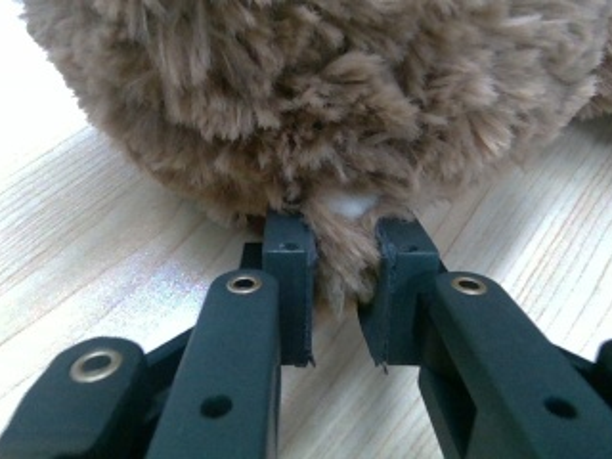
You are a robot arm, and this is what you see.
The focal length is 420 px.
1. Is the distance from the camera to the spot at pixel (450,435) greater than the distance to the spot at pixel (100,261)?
no
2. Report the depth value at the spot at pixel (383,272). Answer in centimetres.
~8.3 cm
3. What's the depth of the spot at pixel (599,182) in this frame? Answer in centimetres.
~14.5 cm
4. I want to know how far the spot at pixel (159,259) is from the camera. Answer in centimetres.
~12.0 cm
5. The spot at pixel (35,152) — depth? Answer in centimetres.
~13.5 cm
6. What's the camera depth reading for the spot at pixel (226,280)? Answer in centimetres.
~7.5 cm
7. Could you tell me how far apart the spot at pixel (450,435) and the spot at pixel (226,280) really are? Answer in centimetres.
~4.6 cm
